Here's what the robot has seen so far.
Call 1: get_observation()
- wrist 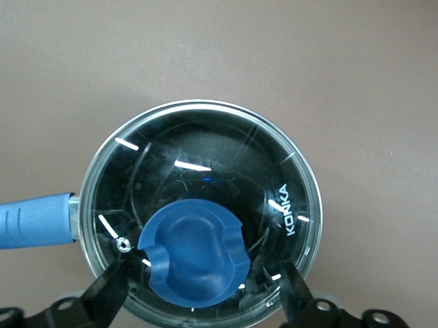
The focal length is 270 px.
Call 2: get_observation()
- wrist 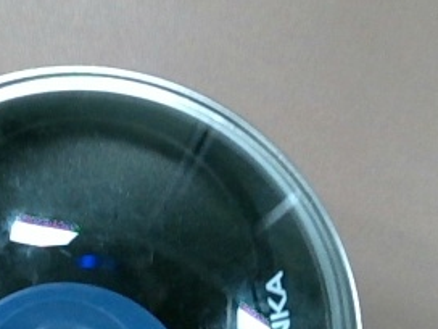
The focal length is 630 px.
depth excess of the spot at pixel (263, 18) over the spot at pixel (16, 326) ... 14 centimeters.
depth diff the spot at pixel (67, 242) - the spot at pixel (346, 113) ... -10 centimeters.
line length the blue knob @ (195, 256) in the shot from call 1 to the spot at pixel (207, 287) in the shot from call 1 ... 2 centimeters.
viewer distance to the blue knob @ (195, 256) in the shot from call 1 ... 15 centimeters.
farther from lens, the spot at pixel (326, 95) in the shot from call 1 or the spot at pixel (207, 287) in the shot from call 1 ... The spot at pixel (326, 95) in the shot from call 1.
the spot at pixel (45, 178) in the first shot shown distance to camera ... 27 centimeters.
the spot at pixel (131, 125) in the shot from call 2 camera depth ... 19 centimeters.
